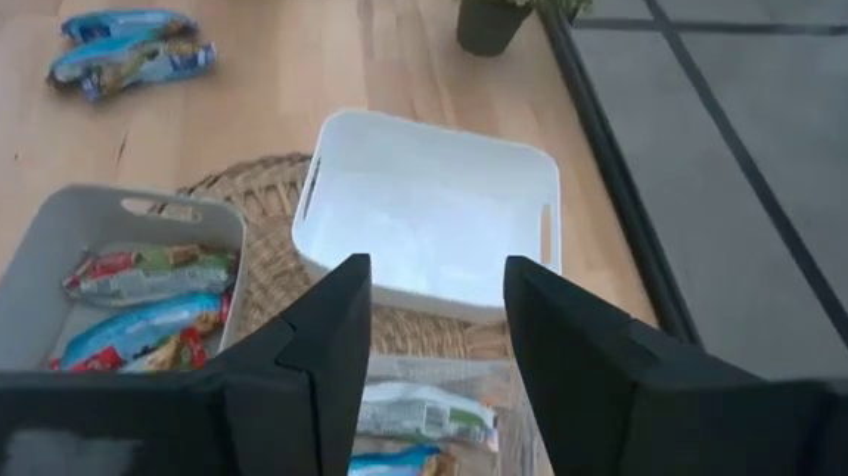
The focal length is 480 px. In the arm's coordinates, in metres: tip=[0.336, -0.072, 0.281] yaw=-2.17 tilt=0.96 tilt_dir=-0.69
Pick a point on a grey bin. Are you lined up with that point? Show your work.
Grey bin: at (30, 322)
Going straight down, the gripper lands at: (355, 449)
Gap right in the image: about -0.225 m
Gap up in the image: about 0.068 m
Image right, in the arm's axes = (cos(yaw), sin(yaw)) = (cos(-2.17), sin(-2.17)) = (-0.564, -0.826)
Image up, in the arm's axes = (-sin(yaw), cos(yaw)) = (0.826, -0.564)
Move = gap right * image right + gap up * image up = -0.225 * (-0.564, -0.826) + 0.068 * (0.826, -0.564) = (0.183, 0.147) m
Target = tip + move = (0.336, -0.072) + (0.183, 0.147) = (0.519, 0.075) m
Length of the move = sqrt(0.183^2 + 0.147^2) = 0.235 m
Lined up (within 0.02 m)? 0.235 >= 0.02, so no
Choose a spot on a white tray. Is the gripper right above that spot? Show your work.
White tray: at (426, 196)
Going straight down, the gripper lands at: (355, 449)
Gap right in the image: about 0.057 m
Gap up in the image: about 0.221 m
Image right, in the arm's axes = (cos(yaw), sin(yaw)) = (cos(-2.17), sin(-2.17)) = (-0.564, -0.826)
Image up, in the arm's axes = (-sin(yaw), cos(yaw)) = (0.826, -0.564)
Move = gap right * image right + gap up * image up = 0.057 * (-0.564, -0.826) + 0.221 * (0.826, -0.564) = (0.150, -0.172) m
Target = tip + move = (0.336, -0.072) + (0.150, -0.172) = (0.486, -0.244) m
Length of the move = sqrt(0.150^2 + (-0.172)^2) = 0.228 m
Lined up (within 0.02 m)? 0.228 >= 0.02, so no
